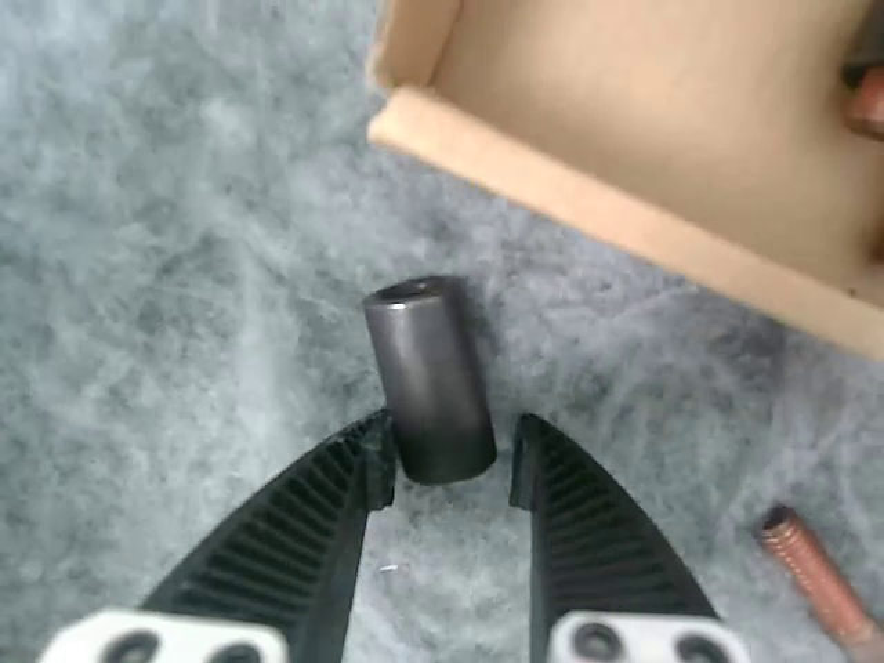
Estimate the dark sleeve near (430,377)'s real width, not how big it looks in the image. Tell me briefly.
Looks like 2.0 cm.
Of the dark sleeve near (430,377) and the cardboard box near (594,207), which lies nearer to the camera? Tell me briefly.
the cardboard box
